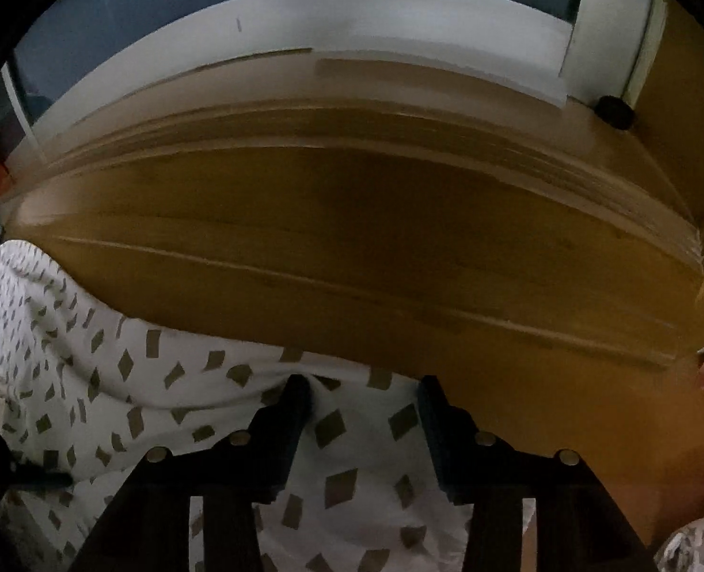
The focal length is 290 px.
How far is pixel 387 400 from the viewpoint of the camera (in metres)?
0.12

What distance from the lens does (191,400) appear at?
13.5 cm

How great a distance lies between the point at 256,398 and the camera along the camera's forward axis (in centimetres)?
13.0

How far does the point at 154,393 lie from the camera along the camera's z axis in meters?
0.14

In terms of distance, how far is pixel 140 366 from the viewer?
0.14m

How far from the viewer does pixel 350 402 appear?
0.410ft

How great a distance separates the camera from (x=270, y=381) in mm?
131

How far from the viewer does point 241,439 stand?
0.08 metres
